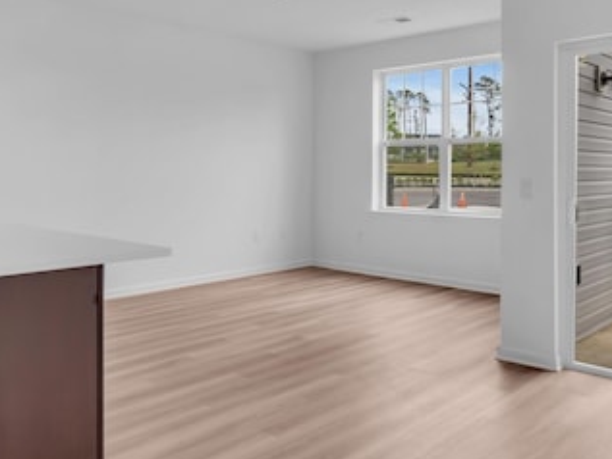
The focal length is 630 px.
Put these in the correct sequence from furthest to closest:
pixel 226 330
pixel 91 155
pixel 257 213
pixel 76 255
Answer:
pixel 257 213 > pixel 91 155 > pixel 226 330 > pixel 76 255

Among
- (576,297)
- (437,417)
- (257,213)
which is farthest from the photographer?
(257,213)

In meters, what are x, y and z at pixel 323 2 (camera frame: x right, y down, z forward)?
(0.16, -2.00, 5.38)

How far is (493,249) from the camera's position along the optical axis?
20.2 feet

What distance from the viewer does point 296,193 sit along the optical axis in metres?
7.73

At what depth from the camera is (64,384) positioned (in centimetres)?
243

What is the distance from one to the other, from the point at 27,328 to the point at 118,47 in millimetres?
4310

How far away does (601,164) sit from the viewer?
4069 mm

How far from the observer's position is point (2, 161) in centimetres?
542

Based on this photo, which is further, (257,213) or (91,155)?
(257,213)

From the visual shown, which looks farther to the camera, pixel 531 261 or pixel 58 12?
pixel 58 12

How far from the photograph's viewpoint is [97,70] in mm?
5903

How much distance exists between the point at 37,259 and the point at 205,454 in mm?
1185

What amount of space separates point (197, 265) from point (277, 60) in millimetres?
2545

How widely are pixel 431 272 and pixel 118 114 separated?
3541 millimetres

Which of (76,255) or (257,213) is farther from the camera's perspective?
(257,213)

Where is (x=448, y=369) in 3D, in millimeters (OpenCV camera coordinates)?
(890, 854, 3889)

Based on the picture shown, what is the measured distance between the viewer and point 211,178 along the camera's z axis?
6.86 meters

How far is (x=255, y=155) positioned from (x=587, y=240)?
414 cm

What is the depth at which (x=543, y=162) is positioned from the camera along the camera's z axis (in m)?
3.73

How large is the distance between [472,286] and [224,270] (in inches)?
105

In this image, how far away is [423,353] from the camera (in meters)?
4.22

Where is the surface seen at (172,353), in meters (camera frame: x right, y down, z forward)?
(-0.86, 0.80, 4.33)
